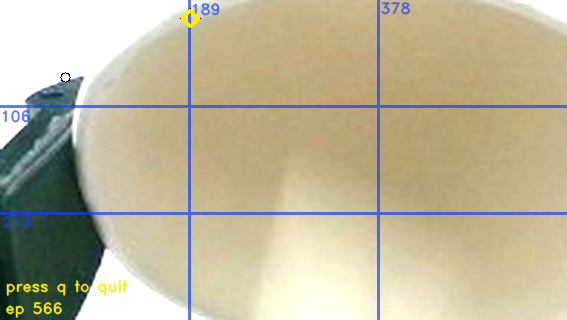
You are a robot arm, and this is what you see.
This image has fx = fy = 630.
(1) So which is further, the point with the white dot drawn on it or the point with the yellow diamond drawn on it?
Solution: The point with the white dot drawn on it.
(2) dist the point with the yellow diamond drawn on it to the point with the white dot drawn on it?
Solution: 23.4 centimeters.
